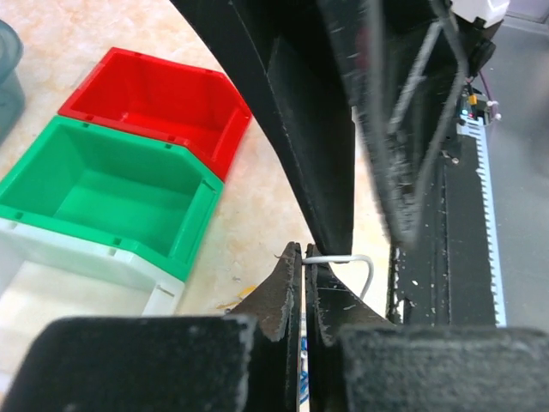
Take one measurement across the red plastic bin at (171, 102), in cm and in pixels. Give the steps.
Physical span ~ 18.2 cm
Opposite edges: (90, 73), (242, 135)
Span in pixels = sqrt((242 - 90)**2 + (135 - 73)**2) = 164 px
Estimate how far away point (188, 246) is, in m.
0.369
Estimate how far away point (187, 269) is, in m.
0.362
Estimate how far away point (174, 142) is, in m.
0.379
